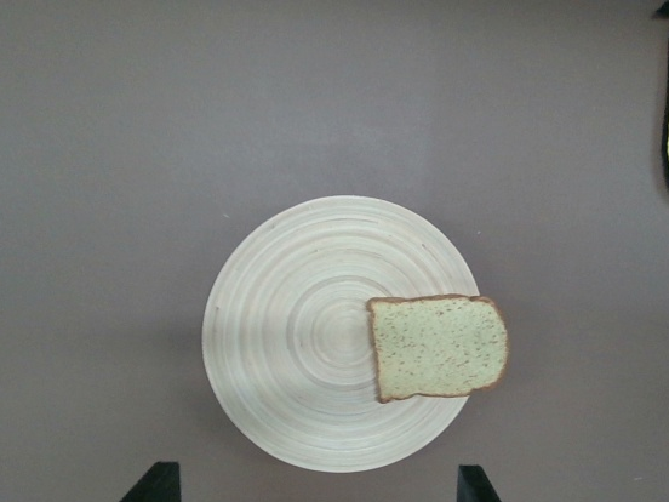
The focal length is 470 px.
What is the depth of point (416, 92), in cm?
50.3
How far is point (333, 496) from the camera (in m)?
0.56
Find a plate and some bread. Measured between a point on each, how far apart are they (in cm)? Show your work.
Plate: at (289, 354), depth ≈ 51.6 cm
Bread: at (439, 344), depth ≈ 49.7 cm
Difference in the image plane ≈ 16.2 cm
Depth difference = 51.6 - 49.7 = 1.9 cm
Straight-line distance = √(difference in the image plane² + depth difference²) = √(16.2² + 1.9²) = 16.3 cm
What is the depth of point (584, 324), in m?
0.56
